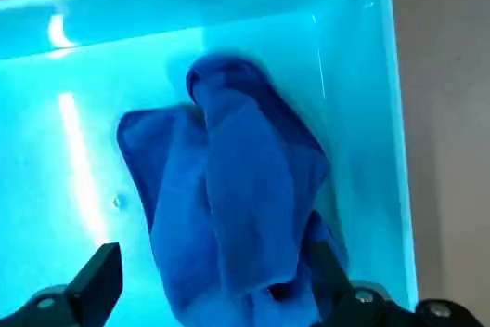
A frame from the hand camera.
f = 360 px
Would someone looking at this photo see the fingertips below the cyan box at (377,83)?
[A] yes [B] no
[A] yes
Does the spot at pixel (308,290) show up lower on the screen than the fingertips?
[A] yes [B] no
[A] yes
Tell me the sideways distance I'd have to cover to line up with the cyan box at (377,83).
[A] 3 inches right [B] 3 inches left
[A] 3 inches right
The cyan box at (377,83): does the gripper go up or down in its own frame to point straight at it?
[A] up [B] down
[A] up
